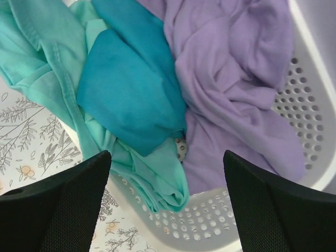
<question>Measure how far the teal t-shirt at [126, 94] is from the gripper's fingertips.</question>
<answer>6.9 cm</answer>
